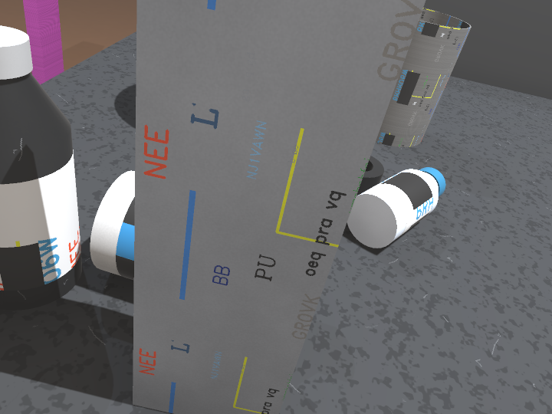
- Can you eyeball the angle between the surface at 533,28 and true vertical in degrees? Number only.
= 0
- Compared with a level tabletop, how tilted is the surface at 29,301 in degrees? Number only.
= 90
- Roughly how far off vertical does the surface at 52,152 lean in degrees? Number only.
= 0
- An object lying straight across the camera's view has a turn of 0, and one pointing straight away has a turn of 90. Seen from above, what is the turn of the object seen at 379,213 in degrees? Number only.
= 47
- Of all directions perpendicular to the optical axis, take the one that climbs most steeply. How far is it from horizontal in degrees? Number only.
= 56
